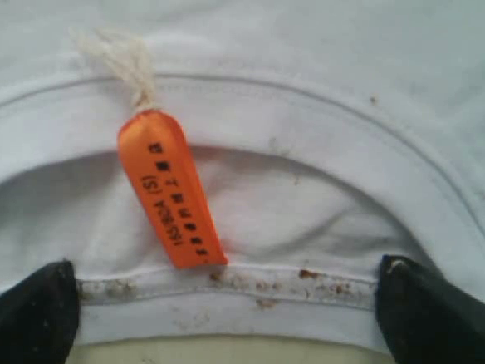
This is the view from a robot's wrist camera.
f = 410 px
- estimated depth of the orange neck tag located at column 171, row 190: 9.7 centimeters.
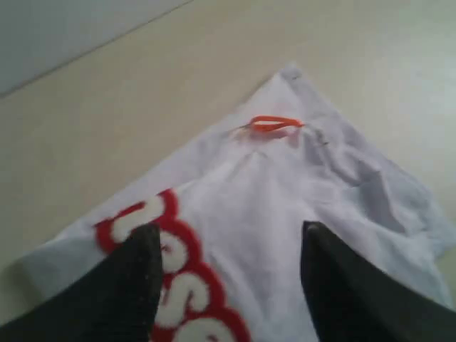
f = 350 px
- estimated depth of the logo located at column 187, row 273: 29.4 centimeters.
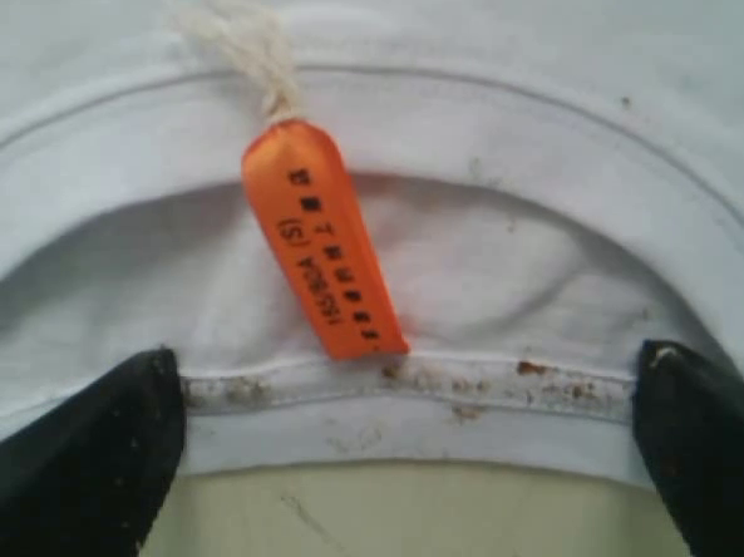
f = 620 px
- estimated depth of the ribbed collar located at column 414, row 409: 12.6 centimeters.
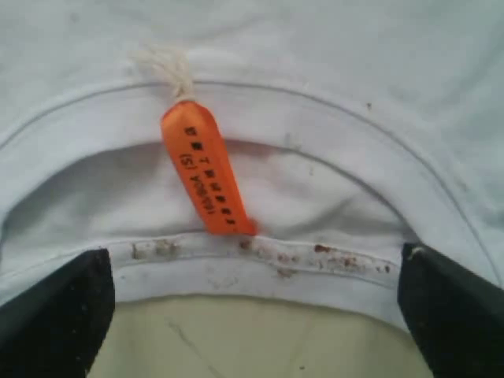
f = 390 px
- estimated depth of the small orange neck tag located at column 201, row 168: 11.9 centimeters.
